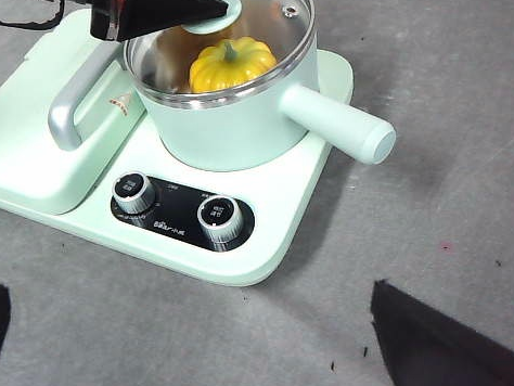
1. Would pushing the pumpkin at pixel [238, 61] toward the gripper mean moving it rightward in the camera's view?
No.
2. After rotating the image 180 degrees, would the pumpkin at pixel [238, 61] be shown higher than the knob at pixel [220, 218]?
No.
